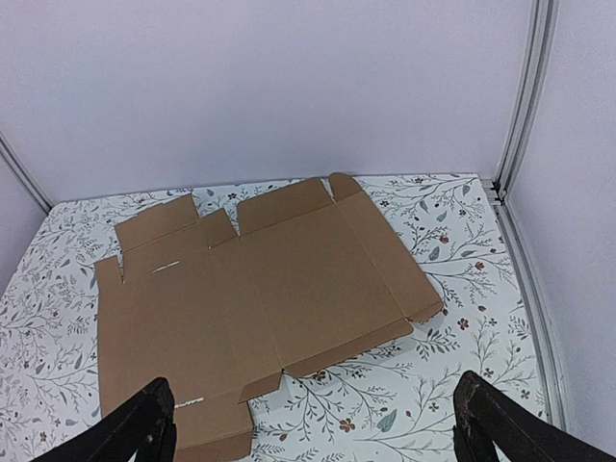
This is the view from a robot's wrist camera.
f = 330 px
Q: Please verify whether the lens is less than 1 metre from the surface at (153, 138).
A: Yes
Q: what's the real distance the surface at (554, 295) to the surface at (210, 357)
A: 0.532 metres
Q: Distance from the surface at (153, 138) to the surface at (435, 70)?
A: 0.538 metres
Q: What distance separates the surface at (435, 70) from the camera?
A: 0.452 metres
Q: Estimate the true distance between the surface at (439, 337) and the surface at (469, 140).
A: 0.359 metres
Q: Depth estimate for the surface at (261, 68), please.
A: 0.480 metres
